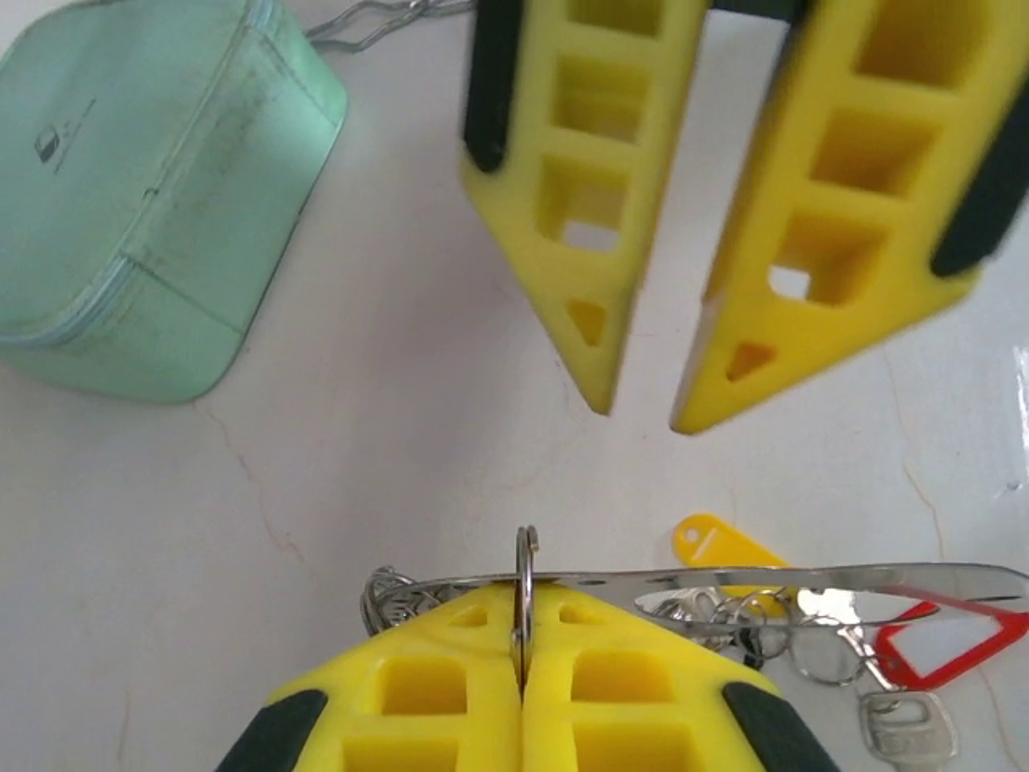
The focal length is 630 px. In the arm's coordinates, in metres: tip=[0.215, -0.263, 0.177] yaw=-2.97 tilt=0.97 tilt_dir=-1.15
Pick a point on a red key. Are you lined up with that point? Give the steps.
Red key: pixel (896, 655)
Going straight down, the gripper lands at: (678, 670)
Gap right in the picture ≈ 0.071 m
Gap up in the picture ≈ 0.002 m
Picture right, in the arm's axes = (cos(yaw), sin(yaw)) = (cos(-2.97), sin(-2.97)) = (-0.985, -0.171)
Picture up, in the arm's axes = (-sin(yaw), cos(yaw)) = (0.171, -0.985)
Move = gap right * picture right + gap up * picture up = 0.071 * (-0.985, -0.171) + 0.002 * (0.171, -0.985) = (-0.070, -0.014) m
Target = tip + move = (0.215, -0.263) + (-0.070, -0.014) = (0.145, -0.277) m
Distance to move = sqrt((-0.070)^2 + (-0.014)^2) = 0.071 m
Lined up (within 0.02 m)? 0.071 >= 0.02, so no
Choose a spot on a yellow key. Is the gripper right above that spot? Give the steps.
Yellow key: pixel (716, 539)
Going straight down, the gripper lands at: (678, 670)
Gap right in the picture ≈ 0.020 m
Gap up in the picture ≈ 0.044 m
Picture right, in the arm's axes = (cos(yaw), sin(yaw)) = (cos(-2.97), sin(-2.97)) = (-0.985, -0.171)
Picture up, in the arm's axes = (-sin(yaw), cos(yaw)) = (0.171, -0.985)
Move = gap right * picture right + gap up * picture up = 0.020 * (-0.985, -0.171) + 0.044 * (0.171, -0.985) = (-0.012, -0.047) m
Target = tip + move = (0.215, -0.263) + (-0.012, -0.047) = (0.203, -0.310) m
Distance to move = sqrt((-0.012)^2 + (-0.047)^2) = 0.049 m
Lined up (within 0.02 m)? 0.049 >= 0.02, so no
